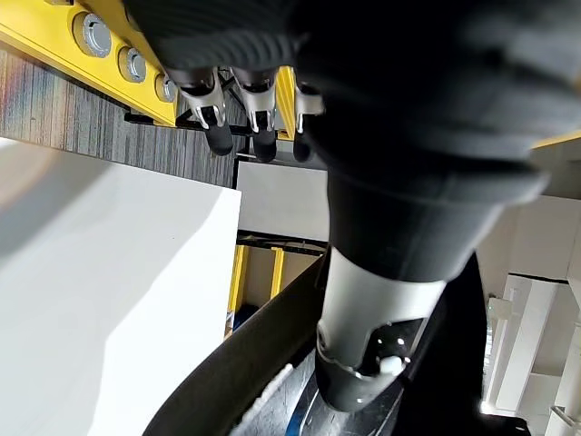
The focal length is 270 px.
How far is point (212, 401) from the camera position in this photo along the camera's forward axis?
6.7 centimetres

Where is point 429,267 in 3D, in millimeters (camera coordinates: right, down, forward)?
(29, 10, 60)

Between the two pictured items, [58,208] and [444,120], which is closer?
[444,120]

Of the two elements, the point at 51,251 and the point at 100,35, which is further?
the point at 100,35

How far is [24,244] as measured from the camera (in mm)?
121

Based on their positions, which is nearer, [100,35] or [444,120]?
[444,120]

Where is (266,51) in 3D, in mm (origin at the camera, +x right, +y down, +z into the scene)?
(-10, -52, 84)

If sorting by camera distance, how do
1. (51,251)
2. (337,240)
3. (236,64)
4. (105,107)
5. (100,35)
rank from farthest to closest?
(105,107)
(100,35)
(51,251)
(236,64)
(337,240)

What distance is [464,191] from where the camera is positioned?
0.169 ft

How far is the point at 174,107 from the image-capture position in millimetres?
1021

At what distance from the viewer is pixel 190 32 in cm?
8.0

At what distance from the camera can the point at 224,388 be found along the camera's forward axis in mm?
68

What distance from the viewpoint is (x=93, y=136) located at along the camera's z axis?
950 millimetres

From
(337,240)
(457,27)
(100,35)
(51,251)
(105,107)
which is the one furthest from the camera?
(105,107)

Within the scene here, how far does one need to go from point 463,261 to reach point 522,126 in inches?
1.16

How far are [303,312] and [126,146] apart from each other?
1.292 meters

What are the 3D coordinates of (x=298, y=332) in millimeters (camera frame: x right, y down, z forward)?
(0, 30, 76)

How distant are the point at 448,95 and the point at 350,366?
0.064 metres

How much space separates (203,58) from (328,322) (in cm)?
9.5

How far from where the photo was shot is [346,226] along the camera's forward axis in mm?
62

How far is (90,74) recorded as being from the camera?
68.3 cm

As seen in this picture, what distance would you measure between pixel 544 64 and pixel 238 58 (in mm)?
82
